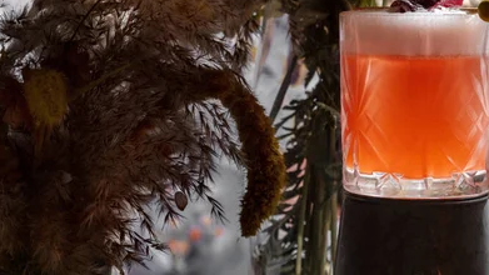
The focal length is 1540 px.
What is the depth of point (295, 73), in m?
0.96
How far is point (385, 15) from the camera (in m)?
0.82
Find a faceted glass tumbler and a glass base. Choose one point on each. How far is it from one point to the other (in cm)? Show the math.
Faceted glass tumbler: pixel (415, 104), depth ≈ 82.9 cm
Glass base: pixel (418, 185), depth ≈ 83.6 cm
Offset across the image ≈ 4.5 cm
Depth offset = 83.6 − 82.9 = 0.7 cm
Total distance = √(offset across the image² + depth offset²) = √(4.5² + 0.7²) = 4.6 cm
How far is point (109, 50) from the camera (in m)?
0.82
